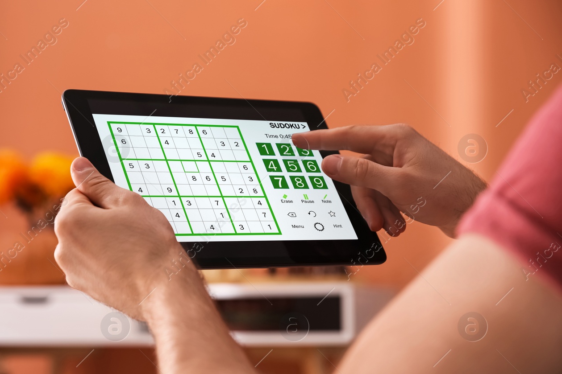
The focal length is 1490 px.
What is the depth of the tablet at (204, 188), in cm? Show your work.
Opposite edges: (64, 91), (384, 261)
True size: about 30.4 cm
Apparent size = sqrt((384 - 64)^2 + (261 - 91)^2) = 362 px
Distance from the camera = focal length * true size / apparent size = 1490 * 30.4 / 362 = 125.1 cm
